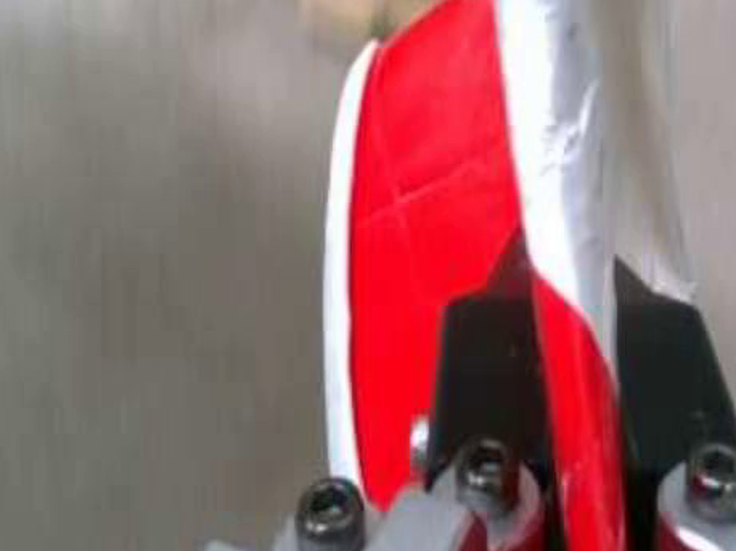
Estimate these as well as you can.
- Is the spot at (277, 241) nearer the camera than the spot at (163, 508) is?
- nope
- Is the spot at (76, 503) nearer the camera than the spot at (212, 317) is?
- yep
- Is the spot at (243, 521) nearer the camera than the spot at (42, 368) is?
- yep
